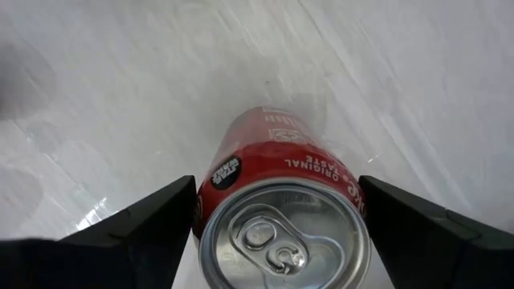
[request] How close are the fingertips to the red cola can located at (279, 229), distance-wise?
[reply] ~1.0 inches
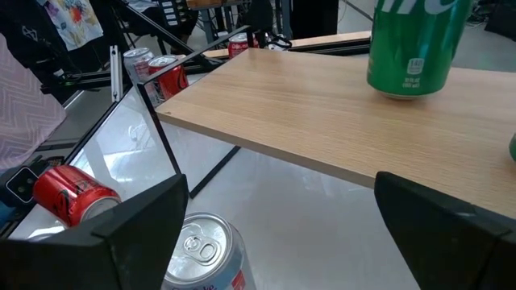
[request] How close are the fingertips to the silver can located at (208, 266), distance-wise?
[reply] ~3.7 inches
